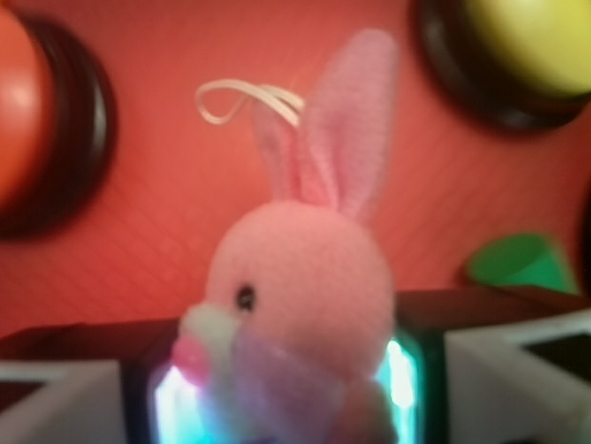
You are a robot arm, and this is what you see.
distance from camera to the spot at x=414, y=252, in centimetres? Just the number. 13.1
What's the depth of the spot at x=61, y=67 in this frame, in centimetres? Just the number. 10.3
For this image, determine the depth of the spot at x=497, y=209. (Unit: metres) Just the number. 0.133
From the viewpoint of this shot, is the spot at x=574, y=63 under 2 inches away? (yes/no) no
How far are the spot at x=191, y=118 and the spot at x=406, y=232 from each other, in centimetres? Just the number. 10.0
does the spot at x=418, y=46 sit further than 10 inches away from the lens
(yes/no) no
